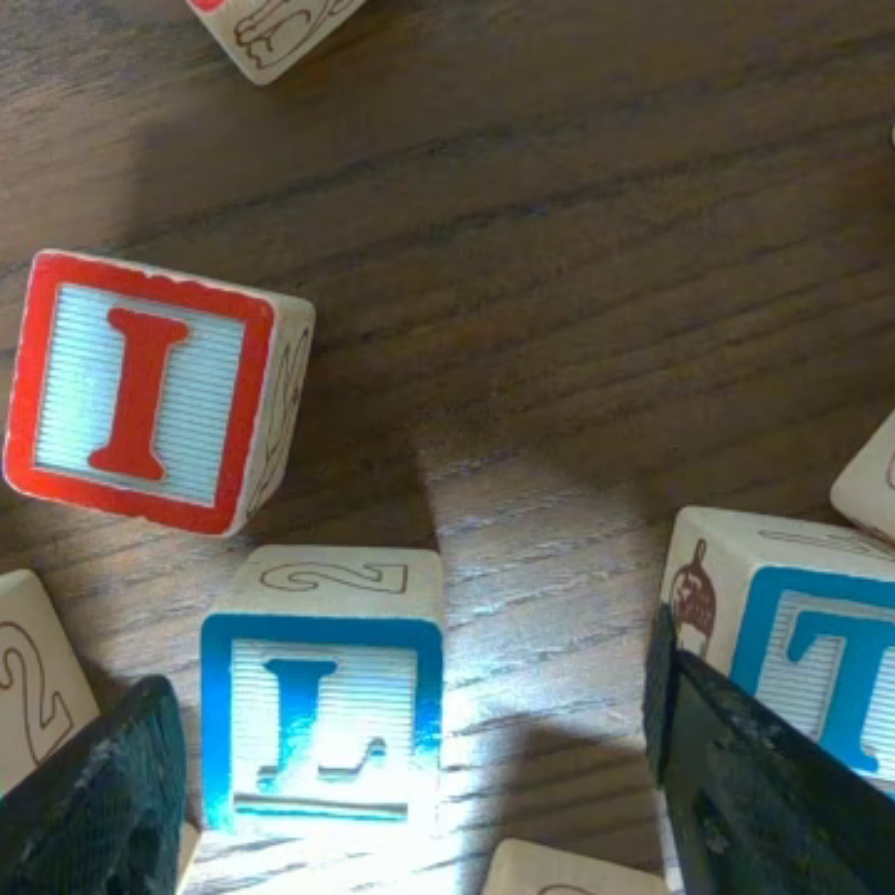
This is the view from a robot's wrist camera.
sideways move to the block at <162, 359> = Left: 2.8cm.
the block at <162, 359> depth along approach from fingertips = 1.8cm.
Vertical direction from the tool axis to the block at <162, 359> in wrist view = Up.
